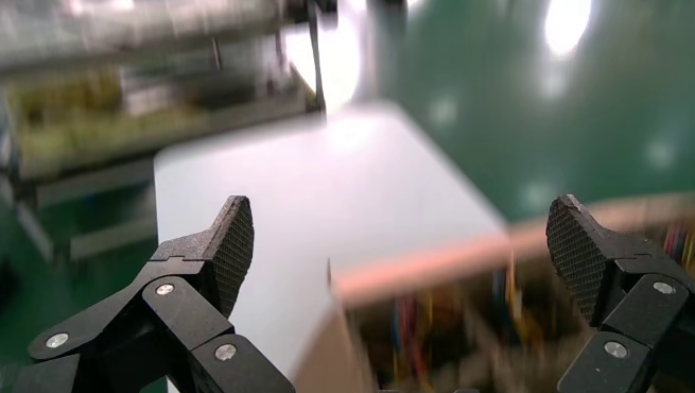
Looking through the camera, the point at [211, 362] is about 8 centimeters away.
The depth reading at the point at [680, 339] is 9 centimeters.
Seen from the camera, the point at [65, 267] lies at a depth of 163 centimeters.
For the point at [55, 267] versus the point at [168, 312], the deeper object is the point at [55, 267].
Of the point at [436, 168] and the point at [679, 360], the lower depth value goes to the point at [679, 360].
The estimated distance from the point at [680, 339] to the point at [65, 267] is 187 centimeters.
